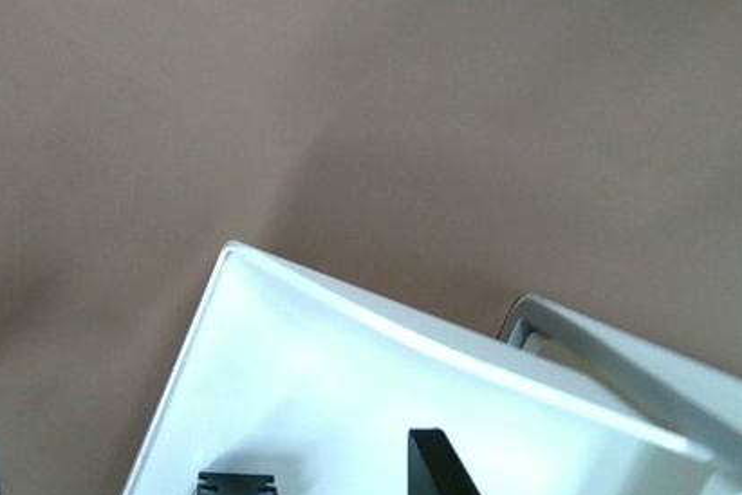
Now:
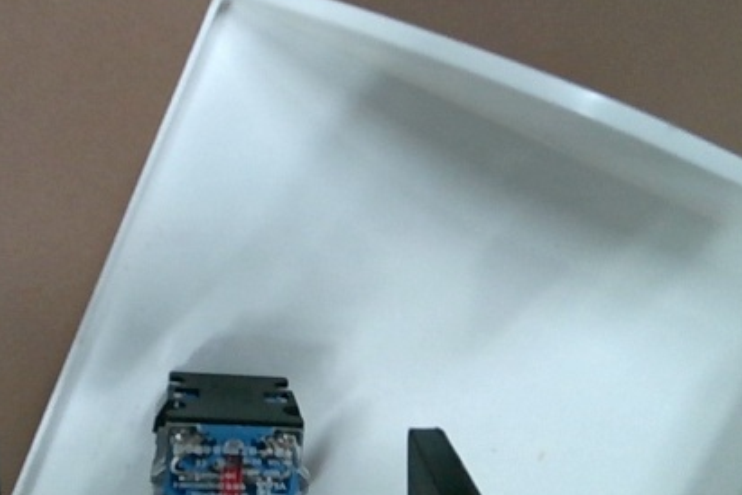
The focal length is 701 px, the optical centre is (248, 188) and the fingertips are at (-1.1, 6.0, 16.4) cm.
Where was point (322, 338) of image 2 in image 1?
[297, 451]
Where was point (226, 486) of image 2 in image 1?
out of view
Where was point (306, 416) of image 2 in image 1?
out of view
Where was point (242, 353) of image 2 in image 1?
[245, 459]
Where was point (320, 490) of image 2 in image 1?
out of view
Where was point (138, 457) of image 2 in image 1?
out of view
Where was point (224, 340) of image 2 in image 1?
[234, 452]
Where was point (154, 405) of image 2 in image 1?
[189, 494]
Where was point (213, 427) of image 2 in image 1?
out of view
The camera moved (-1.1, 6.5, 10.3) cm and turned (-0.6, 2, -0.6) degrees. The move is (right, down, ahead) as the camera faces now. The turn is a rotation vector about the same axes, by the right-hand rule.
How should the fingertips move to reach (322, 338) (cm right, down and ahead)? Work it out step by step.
Match in image 1: (297, 451)
Lens distortion: small
Corrected for the turn = (297, 451) rotated by (0.6, -2, 0.6) degrees = (270, 443)
Disparity in y = 443 - 338 = 105 px
Pixels from centre = 443 - 188 = 255 px
Depth = (focal length × move down - pixels from centre × move ahead) / disparity = (701 × 6.5 - 255 × 10.3) / 105 = (4556.5 - 2626.5) / 105 = 1930 / 105 = 18.4 cm
Right of the camera = (x - centre x) × depth / focal length = (322 - 248) × 18.4 / 701 = 1.9 cm
Down from the camera = (y - centre y) × depth / focal length = (338 - 188) × 18.4 / 701 = 3.9 cm
Offset = (right, down, depth) - fingertips = (1.9, 3.9, 18.4) - (-1.1, 6.0, 16.4) = (3.0, -2.1, 2.0) cm
Between the fingers? no
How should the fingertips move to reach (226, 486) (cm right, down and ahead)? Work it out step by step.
Match in image 1: out of view, so can't triangulate
Estimated depth ≈ 15.9 cm
Right of the camera = (x - centre x) × depth / focal length = (226 - 248) × 15.9 / 701 = -0.5 cm
Down from the camera = (y - centre y) × depth / focal length = (486 - 188) × 15.9 / 701 = 6.8 cm
Offset = (right, down, depth) - fingertips = (-0.5, 6.8, 15.9) - (-1.1, 6.0, 16.4) = (0.6, 0.8, -0.5) cm
Between the fingers? yes
